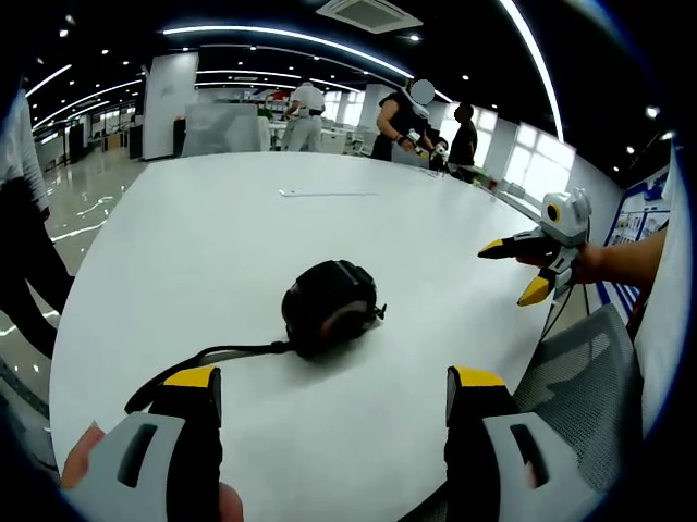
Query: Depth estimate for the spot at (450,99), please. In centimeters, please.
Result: 451.9 cm
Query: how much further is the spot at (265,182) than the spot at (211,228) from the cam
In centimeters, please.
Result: 24.3 cm
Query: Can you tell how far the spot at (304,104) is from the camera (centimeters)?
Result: 211.6 cm
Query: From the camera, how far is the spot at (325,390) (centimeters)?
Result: 18.3 cm
